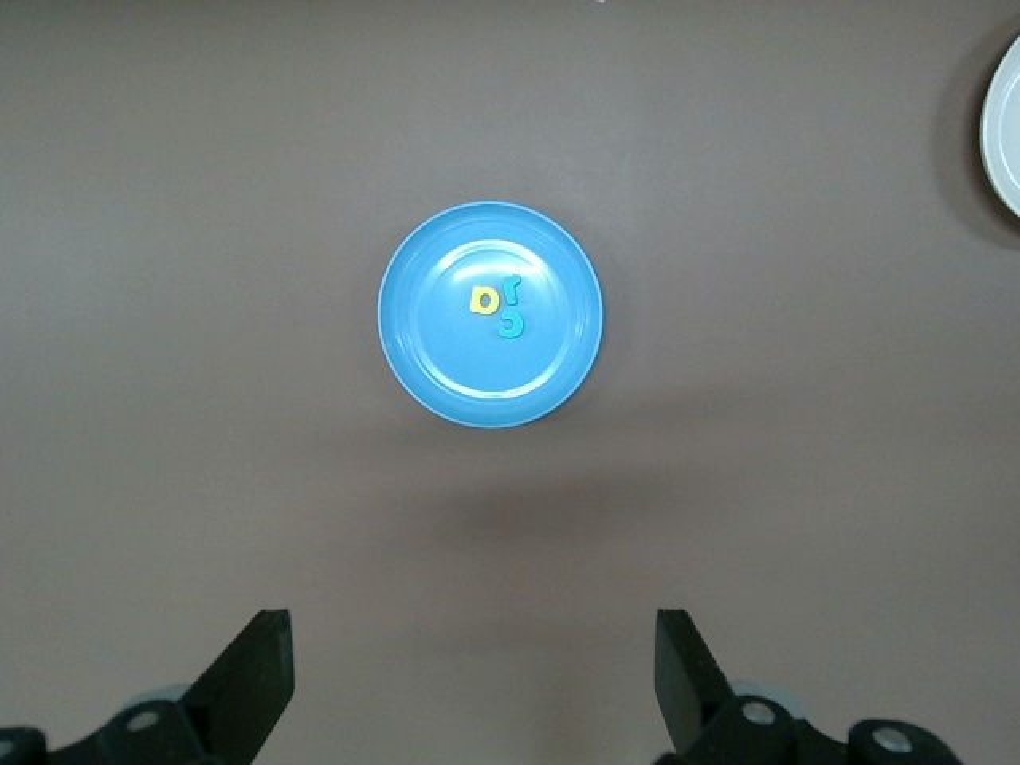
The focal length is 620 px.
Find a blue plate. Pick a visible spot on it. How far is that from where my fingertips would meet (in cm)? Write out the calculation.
Where the fingertips would meet: pixel (476, 623), depth ≈ 16.4 cm
Blue plate: pixel (490, 298), depth ≈ 56.0 cm
Forward = object depth - fingertip depth = 56.0 - 16.4 = 39.6 cm
Right of the fingertips ≈ -1.2 cm
Down from the fingertips ≈ -14.4 cm
Straight-line distance = sqrt(forward^2 + right^2 + down^2) = sqrt(39.6^2 + (-1.2)^2 + (-14.4)^2) = 42.2 cm
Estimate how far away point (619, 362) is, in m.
0.567
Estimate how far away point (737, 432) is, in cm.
57.1
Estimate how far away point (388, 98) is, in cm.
54.2
